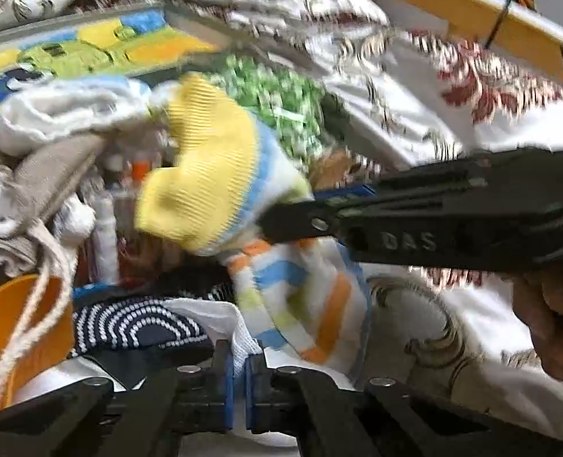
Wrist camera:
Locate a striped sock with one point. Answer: x=217, y=175
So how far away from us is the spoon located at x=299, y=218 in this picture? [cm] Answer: No spoon in view
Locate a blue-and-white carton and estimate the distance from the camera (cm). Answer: Not in view
